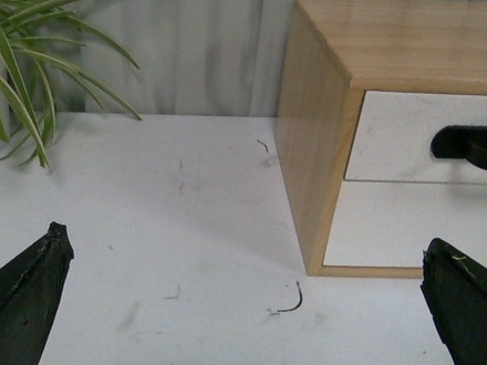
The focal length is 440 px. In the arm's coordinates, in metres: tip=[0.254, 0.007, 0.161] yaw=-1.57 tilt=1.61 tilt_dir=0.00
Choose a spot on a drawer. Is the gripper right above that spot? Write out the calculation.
Drawer: at (400, 136)
Going straight down, the gripper lands: below the image
Gap right in the image ≈ 0.150 m
Gap up in the image ≈ 0.221 m
Image right, in the arm's axes = (cos(yaw), sin(yaw)) = (cos(-1.57), sin(-1.57)) = (0.001, -1.000)
Image up, in the arm's axes = (-sin(yaw), cos(yaw)) = (1.000, 0.001)
Move = gap right × image right + gap up × image up = 0.150 × (0.001, -1.000) + 0.221 × (1.000, 0.001) = (0.221, -0.150) m
Target = tip + move = (0.254, 0.007) + (0.221, -0.150) = (0.475, -0.143) m
Distance to move = √(0.221² + (-0.150)²) = 0.267 m
Lined up (within 0.02 m)? 0.267 ≥ 0.02, so no
